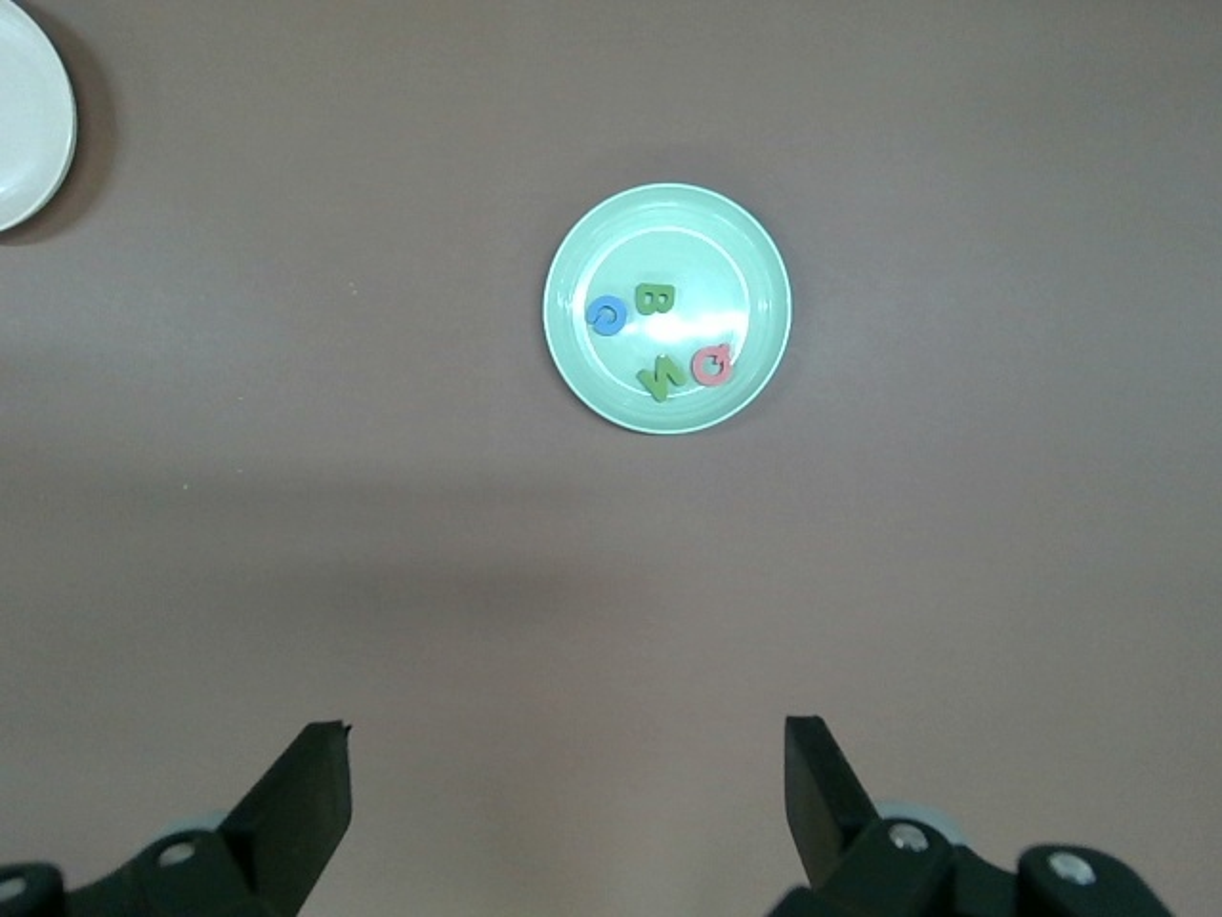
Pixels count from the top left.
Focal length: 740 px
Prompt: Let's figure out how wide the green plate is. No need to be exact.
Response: 199 mm.

